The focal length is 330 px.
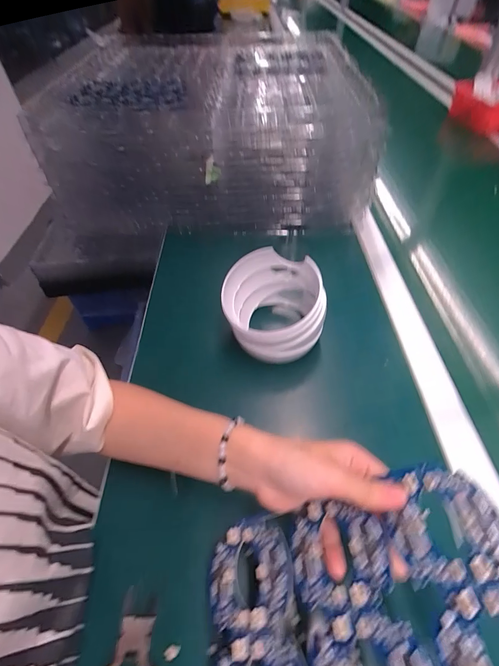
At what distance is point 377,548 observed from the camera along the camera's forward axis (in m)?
0.21

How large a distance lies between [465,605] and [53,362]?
0.30 meters

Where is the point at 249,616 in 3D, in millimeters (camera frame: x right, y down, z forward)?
(0, 189, 217)

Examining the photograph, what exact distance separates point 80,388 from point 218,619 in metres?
0.20

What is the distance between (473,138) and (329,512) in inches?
47.61

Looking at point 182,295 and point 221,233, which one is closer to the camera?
point 221,233

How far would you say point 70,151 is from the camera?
0.52 meters

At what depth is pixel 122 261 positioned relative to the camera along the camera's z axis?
1.10 meters

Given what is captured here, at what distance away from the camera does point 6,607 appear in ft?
0.55

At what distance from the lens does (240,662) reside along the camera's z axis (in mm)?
207

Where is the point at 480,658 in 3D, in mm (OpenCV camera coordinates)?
(117, 164, 164)

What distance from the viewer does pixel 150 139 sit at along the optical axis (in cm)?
47.4

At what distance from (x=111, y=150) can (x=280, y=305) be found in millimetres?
350

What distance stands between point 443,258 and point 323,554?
1292 mm

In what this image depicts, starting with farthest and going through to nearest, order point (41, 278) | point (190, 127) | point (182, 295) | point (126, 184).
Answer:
1. point (41, 278)
2. point (182, 295)
3. point (126, 184)
4. point (190, 127)

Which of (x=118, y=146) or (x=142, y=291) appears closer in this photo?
(x=118, y=146)

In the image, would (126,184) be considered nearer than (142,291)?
Yes

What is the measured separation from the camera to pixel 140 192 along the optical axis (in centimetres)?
53.6

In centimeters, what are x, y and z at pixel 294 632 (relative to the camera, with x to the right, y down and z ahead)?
(2.8, 18.7, 20.3)

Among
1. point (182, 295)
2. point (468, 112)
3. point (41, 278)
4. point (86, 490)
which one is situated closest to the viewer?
point (86, 490)

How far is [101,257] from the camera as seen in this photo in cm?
109.5

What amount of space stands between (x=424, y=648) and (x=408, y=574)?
3.3cm

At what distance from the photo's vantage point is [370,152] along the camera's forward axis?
1.661 feet
